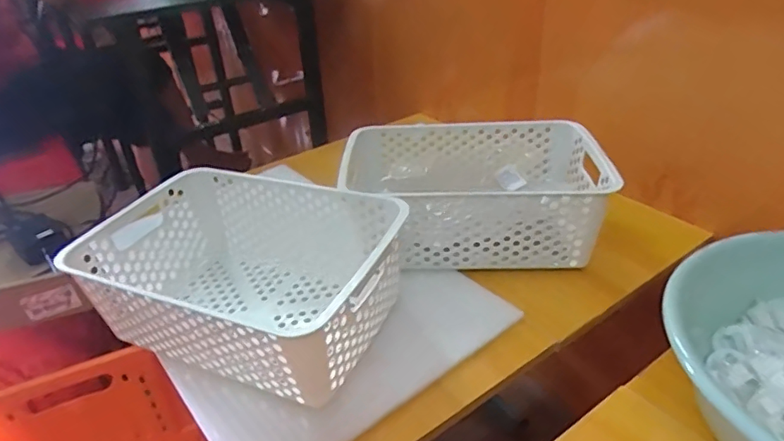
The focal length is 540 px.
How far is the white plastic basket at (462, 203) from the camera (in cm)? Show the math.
Edge pixels: (336, 186), (622, 186)
Real span ≈ 37.0 cm
Span in the image = 622 − 336 = 286 px
Distance from the camera = focal length × real span / span in the image = 540 × 37.0 / 286 = 69.9 cm
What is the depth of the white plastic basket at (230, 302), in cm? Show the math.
Edge pixels: (58, 255), (392, 308)
Real span ≈ 35.8 cm
Span in the image = √((392 − 58)² + (308 − 255)²) = 338 px
Distance from the camera = focal length × real span / span in the image = 540 × 35.8 / 338 = 57.2 cm
